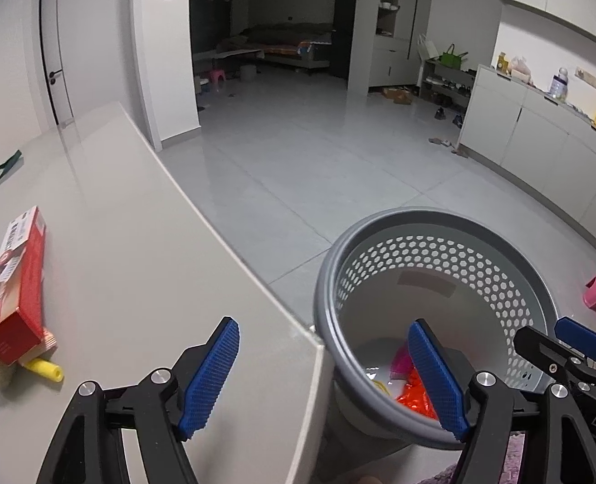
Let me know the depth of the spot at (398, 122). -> The spot at (398, 122) sits about 2.45 m away.
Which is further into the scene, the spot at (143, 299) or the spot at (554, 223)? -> The spot at (554, 223) is further away.
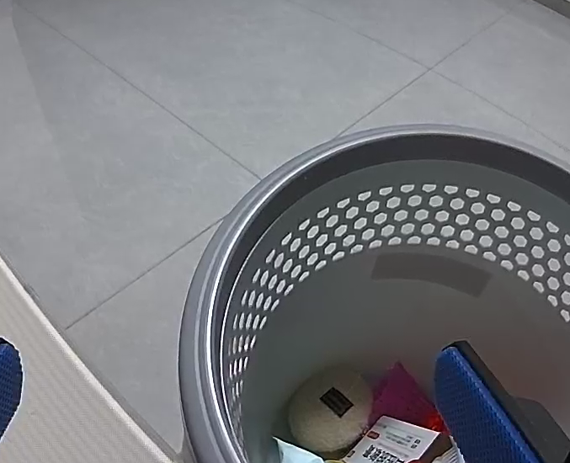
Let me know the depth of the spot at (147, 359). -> The spot at (147, 359) sits about 0.95 m away.
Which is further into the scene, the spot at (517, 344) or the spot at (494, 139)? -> The spot at (517, 344) is further away.
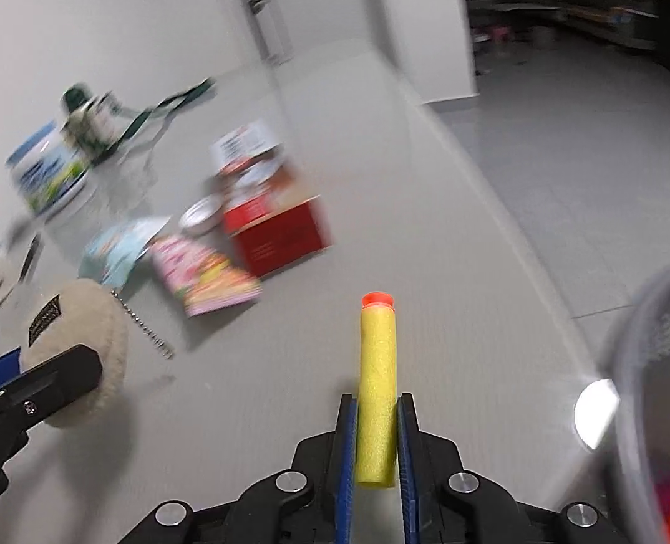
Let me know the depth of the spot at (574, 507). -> The spot at (574, 507) sits about 0.06 m away.
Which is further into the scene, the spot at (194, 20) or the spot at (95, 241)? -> The spot at (194, 20) is further away.
